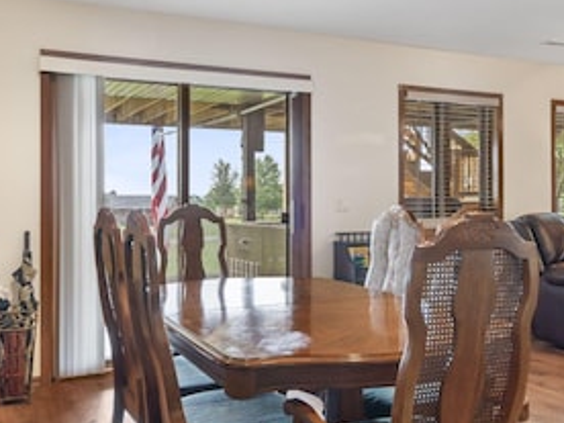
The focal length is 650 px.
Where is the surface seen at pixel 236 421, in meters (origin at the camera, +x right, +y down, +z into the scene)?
(-0.15, 0.68, 2.09)

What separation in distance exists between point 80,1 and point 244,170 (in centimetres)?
168

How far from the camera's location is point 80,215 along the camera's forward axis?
14.2ft

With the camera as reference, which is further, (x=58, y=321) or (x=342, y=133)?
(x=342, y=133)

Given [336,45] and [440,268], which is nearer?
[440,268]

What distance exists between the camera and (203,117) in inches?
191

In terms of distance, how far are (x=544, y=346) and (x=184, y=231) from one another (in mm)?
3142

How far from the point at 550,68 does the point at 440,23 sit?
2.17 meters

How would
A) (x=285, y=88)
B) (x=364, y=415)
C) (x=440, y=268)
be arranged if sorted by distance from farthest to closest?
(x=285, y=88)
(x=364, y=415)
(x=440, y=268)

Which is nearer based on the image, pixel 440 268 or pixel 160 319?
pixel 440 268

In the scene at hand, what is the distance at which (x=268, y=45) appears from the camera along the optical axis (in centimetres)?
501

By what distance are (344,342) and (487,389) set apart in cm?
49

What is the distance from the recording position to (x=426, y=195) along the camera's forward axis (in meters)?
5.91

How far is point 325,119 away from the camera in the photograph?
5.28 m

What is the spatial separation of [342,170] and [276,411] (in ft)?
11.1

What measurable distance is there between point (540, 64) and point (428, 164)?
1.67 metres

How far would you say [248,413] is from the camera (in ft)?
7.12

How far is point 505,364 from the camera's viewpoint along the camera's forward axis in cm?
161

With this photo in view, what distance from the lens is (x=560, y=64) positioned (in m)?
6.42

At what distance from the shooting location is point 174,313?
8.18 feet

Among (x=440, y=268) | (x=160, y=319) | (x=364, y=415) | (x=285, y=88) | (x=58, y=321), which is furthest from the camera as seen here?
(x=285, y=88)

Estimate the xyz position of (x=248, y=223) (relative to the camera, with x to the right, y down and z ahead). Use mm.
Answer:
(-265, 97, 5159)

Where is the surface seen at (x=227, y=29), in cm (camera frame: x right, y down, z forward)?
(-40, -137, 484)
